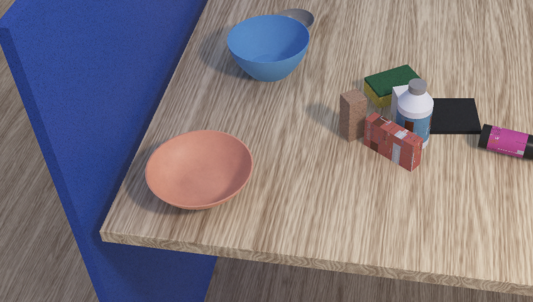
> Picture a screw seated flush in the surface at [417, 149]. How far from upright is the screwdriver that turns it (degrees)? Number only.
90
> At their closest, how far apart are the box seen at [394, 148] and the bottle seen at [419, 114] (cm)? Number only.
1
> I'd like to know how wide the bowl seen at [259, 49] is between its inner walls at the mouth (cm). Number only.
16
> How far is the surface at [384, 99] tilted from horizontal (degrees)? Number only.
89
